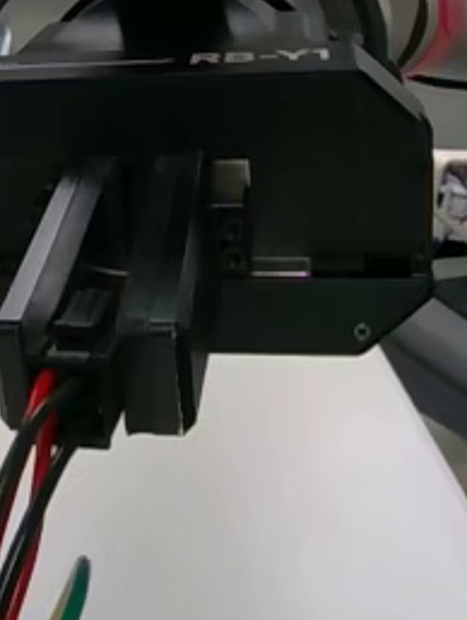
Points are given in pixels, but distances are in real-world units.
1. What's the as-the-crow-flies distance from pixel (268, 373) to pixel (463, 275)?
Approximately 1028 mm.
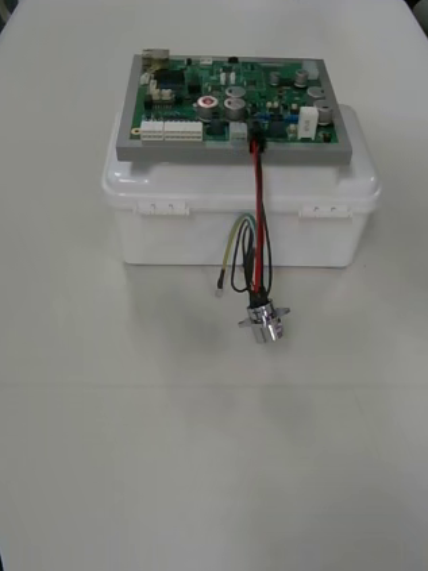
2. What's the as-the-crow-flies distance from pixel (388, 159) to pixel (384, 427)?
Approximately 385 mm.
